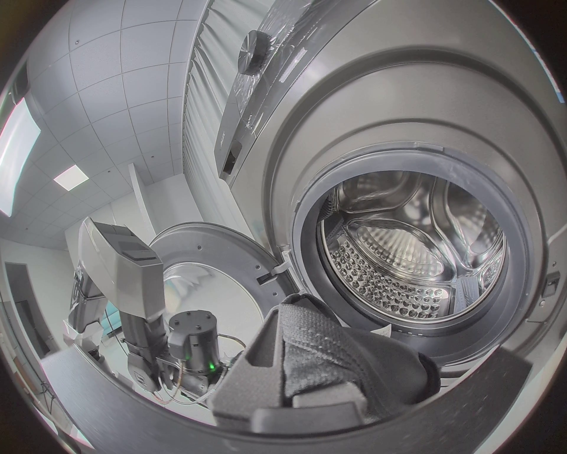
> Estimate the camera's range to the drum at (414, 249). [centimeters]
36.6 centimeters
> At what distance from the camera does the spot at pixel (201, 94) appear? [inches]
50.3 inches
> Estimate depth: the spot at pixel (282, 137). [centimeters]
17.6 centimeters
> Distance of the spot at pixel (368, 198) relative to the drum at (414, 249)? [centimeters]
20.6 centimeters
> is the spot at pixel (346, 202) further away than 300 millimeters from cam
Yep
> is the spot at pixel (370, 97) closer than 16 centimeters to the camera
Yep
